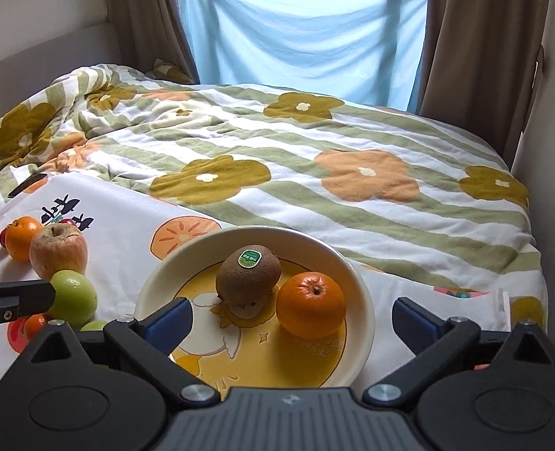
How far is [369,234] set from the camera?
63.1 centimetres

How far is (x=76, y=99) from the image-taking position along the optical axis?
0.989 metres

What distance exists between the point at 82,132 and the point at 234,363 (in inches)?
45.06

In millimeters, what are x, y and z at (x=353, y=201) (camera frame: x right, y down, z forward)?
(173, -55, 715)

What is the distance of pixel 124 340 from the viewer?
0.076 m

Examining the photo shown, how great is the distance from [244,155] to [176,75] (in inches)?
42.84

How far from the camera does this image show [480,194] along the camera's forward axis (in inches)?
28.49

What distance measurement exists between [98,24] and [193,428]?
2.032 m

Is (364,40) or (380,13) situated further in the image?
(364,40)

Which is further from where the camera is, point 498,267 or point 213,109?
point 213,109

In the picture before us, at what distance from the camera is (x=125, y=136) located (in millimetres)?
1020

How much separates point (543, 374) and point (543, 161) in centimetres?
117.7

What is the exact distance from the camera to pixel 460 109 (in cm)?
112.7

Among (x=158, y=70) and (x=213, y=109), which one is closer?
(x=213, y=109)

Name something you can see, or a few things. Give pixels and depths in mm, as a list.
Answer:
- reddish apple (58, 250): 266 mm
- cream bowl (364, 300): 254 mm
- orange (311, 304): 237 mm
- brown kiwi (248, 275): 268 mm

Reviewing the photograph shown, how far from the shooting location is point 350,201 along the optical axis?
71.5 centimetres

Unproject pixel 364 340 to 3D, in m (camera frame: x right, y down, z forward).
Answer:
(0.066, 0.088, 0.226)

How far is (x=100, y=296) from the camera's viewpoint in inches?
11.47
